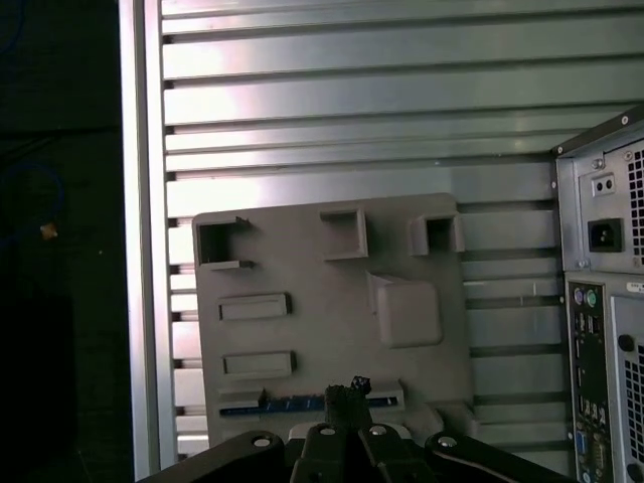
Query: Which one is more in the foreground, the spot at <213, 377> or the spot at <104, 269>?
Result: the spot at <213, 377>
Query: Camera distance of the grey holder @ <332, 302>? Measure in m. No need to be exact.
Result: 0.32 metres
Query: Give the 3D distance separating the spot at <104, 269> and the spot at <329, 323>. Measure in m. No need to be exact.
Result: 1.09 metres
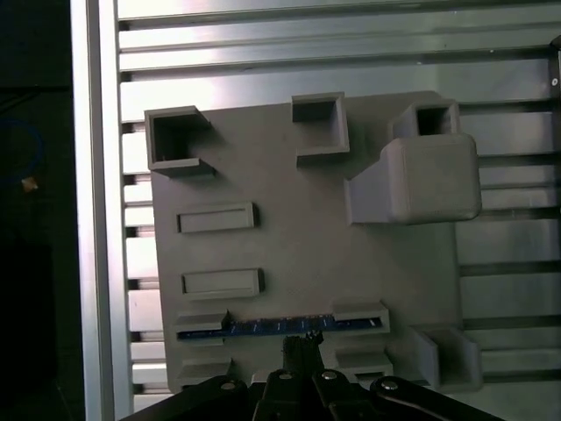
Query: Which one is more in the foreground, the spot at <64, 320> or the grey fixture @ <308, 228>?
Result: the grey fixture @ <308, 228>
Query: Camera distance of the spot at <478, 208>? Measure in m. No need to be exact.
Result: 0.11 metres
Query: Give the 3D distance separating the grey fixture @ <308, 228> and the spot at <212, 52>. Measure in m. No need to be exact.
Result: 0.15 metres
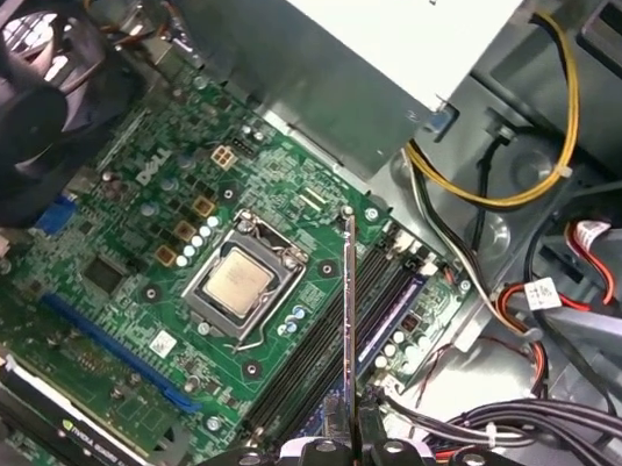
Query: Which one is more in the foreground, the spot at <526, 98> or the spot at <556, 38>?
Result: the spot at <556, 38>
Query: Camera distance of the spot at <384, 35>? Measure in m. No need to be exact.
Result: 0.14 metres
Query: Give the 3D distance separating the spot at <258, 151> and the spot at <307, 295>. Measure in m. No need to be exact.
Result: 0.09 metres
